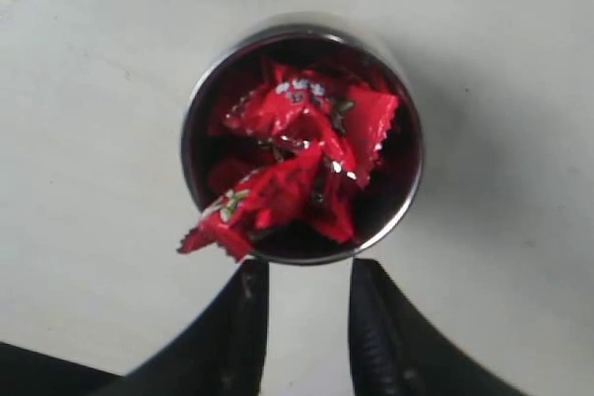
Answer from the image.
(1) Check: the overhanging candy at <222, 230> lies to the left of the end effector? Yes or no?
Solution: yes
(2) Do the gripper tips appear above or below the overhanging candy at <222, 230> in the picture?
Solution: below
